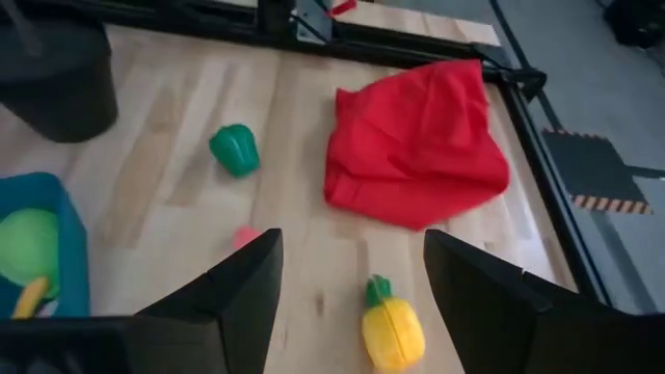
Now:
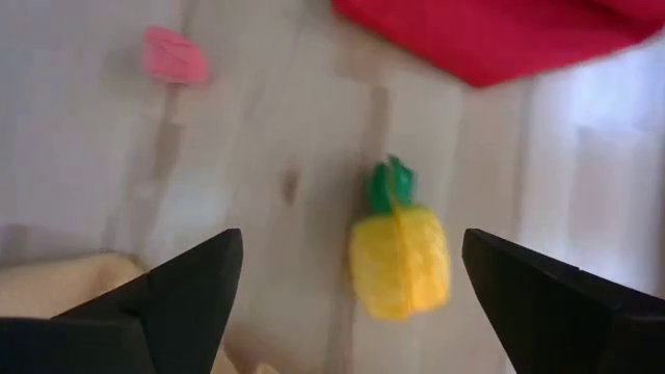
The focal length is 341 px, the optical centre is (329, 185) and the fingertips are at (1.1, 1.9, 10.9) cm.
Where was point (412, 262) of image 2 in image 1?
[397, 326]
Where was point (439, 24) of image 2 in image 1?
[385, 202]
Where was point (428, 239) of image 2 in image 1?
[404, 312]
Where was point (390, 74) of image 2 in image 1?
[365, 232]
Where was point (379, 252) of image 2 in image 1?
[377, 324]
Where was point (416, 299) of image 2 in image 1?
[405, 350]
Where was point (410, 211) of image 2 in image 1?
[391, 299]
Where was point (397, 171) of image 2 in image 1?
[379, 282]
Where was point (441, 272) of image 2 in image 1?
[416, 331]
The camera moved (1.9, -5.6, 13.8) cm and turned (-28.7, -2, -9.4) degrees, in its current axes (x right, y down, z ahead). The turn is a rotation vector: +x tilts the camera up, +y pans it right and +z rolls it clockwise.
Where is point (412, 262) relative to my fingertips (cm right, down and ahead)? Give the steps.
Same point in image 1: (397, 326)
Lens distortion: small
With the camera's turn undone = (397, 326) rotated by (28.7, 2, 9.4) degrees = (395, 158)
Disparity in y = 158 - 262 = -104 px
Pixels from centre = 158 - 185 = -27 px
Depth = (focal length * move down - pixels from centre * move ahead) / disparity = (341 * (-5.6) - (-27) * 13.8) / (-104) = (-1909.6 - (-372.6)) / (-104) = -1537 / (-104) = 14.8 cm
Right of the camera = (x - centre x) * depth / focal length = (412 - 329) * 14.8 / 341 = 3.6 cm
Down from the camera = (y - centre y) * depth / focal length = (262 - 185) * 14.8 / 341 = 3.3 cm
From the fingertips = (right, down, depth) - fingertips = (3.6, 3.3, 14.8) - (1.1, 1.9, 10.9) = (2.5, 1.4, 3.9) cm
Would the fingertips close on that exact spot? no
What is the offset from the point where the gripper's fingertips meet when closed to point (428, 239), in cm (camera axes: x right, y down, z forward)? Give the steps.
Same point in image 1: (404, 312)
Lens distortion: small
With the camera's turn undone = (404, 312) rotated by (28.7, 2, 9.4) degrees = (405, 147)
Disparity in y = 147 - 239 = -92 px
Pixels from centre = 147 - 185 = -38 px
Depth = (focal length * move down - pixels from centre * move ahead) / disparity = (341 * (-5.6) - (-38) * 13.8) / (-92) = (-1909.6 - (-524.4)) / (-92) = -1385.2 / (-92) = 15.1 cm
Right of the camera = (x - centre x) * depth / focal length = (428 - 329) * 15.1 / 341 = 4.4 cm
Down from the camera = (y - centre y) * depth / focal length = (239 - 185) * 15.1 / 341 = 2.4 cm
From the fingertips = (right, down, depth) - fingertips = (4.4, 2.4, 15.1) - (1.1, 1.9, 10.9) = (3.3, 0.5, 4.2) cm
Would the fingertips close on that exact spot? no
